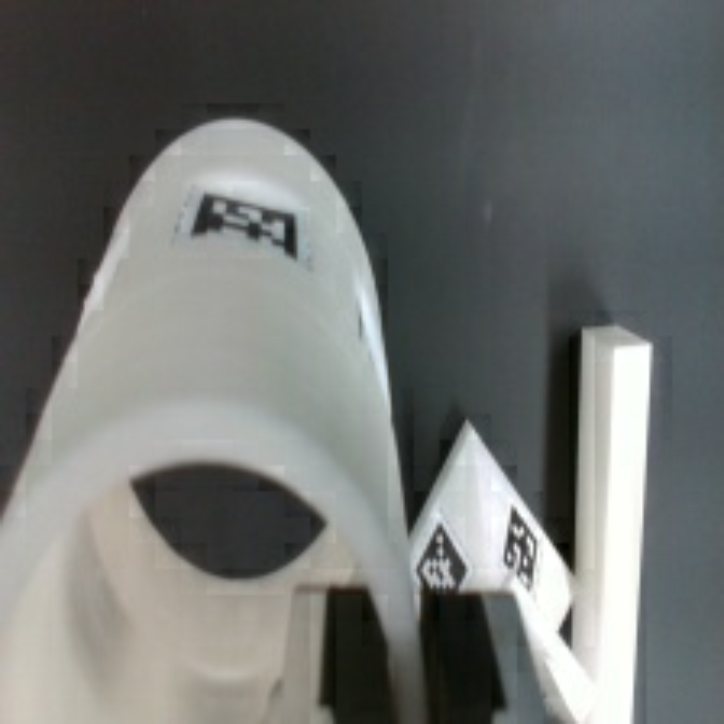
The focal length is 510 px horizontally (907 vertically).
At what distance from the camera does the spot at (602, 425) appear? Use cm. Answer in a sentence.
Relative to the camera, the spot at (602, 425) sits at a depth of 26.3 centimetres.

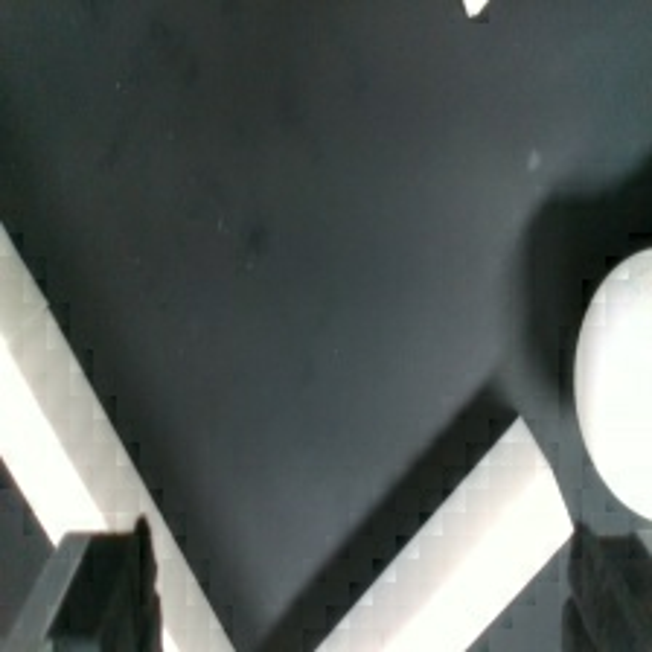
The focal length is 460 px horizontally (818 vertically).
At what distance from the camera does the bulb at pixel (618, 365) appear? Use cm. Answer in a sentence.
Relative to the camera, the bulb at pixel (618, 365) sits at a depth of 17.0 centimetres.

